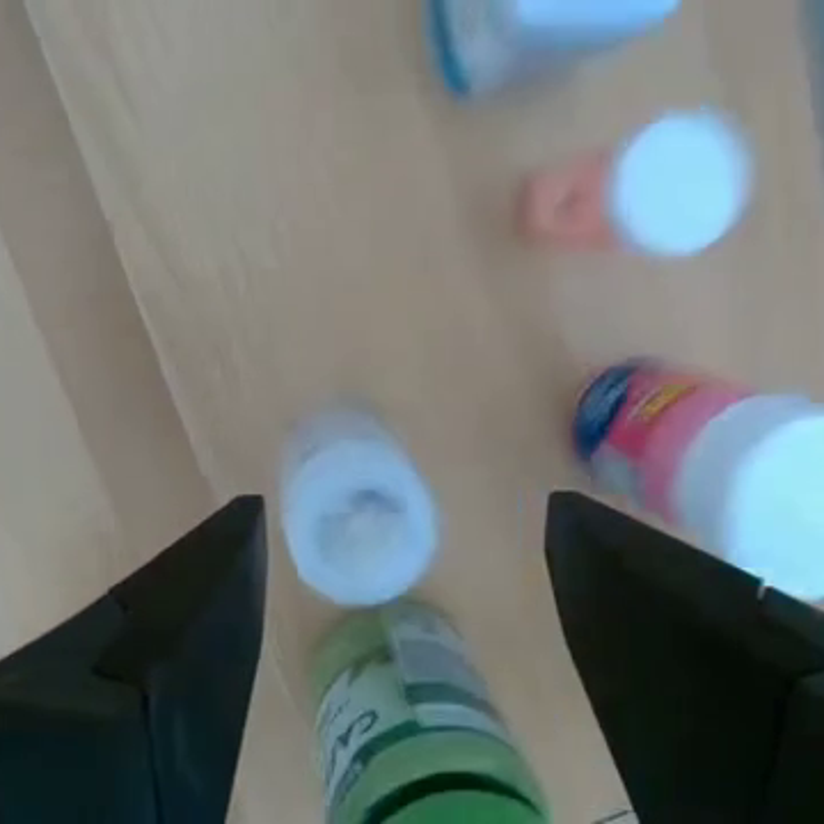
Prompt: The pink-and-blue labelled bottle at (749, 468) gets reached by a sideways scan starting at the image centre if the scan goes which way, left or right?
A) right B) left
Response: A

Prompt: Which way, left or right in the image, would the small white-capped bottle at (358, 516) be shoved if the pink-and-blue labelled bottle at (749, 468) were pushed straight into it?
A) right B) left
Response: B

